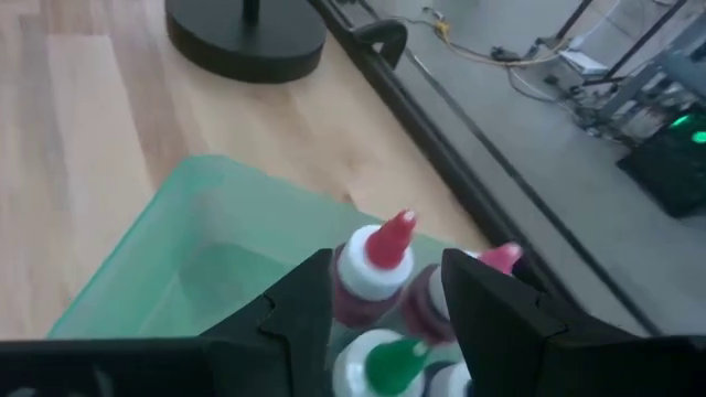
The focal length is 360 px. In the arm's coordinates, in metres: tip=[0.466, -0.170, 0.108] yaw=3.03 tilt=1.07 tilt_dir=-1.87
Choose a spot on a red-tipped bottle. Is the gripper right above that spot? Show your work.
Red-tipped bottle: at (370, 266)
Where the gripper would land: (340, 317)
Error right in the image ≈ 0.004 m
Error up in the image ≈ 0.011 m
Image right, in the arm's axes = (cos(yaw), sin(yaw)) = (cos(3.03), sin(3.03)) = (-0.994, 0.111)
Image up, in the arm's axes = (-sin(yaw), cos(yaw)) = (-0.111, -0.994)
Move = error right · image right + error up · image up = 0.004 · (-0.994, 0.111) + 0.011 · (-0.111, -0.994) = (-0.005, -0.010) m
New position = tip + move = (0.466, -0.170) + (-0.005, -0.010) = (0.461, -0.180) m
Distance to move = √((-0.005)² + (-0.010)²) = 0.011 m
Lined up (within 0.02 m)? 0.011 < 0.02, so yes
